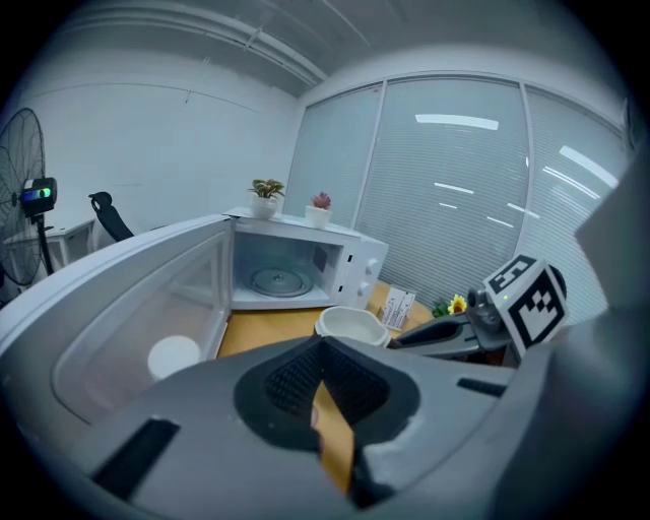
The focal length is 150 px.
Ranking the cup near [349, 323] and the spot at [432, 146] by depth, the farther comes out as the spot at [432, 146].
Ranking the spot at [393, 267] and the spot at [273, 322] by depth, the farther comes out as the spot at [393, 267].
Ranking the spot at [396, 164] and the spot at [204, 222] by depth, the farther comes out as the spot at [396, 164].
Ranking the spot at [277, 137] and the spot at [394, 232] by depth, the farther comes out as the spot at [277, 137].
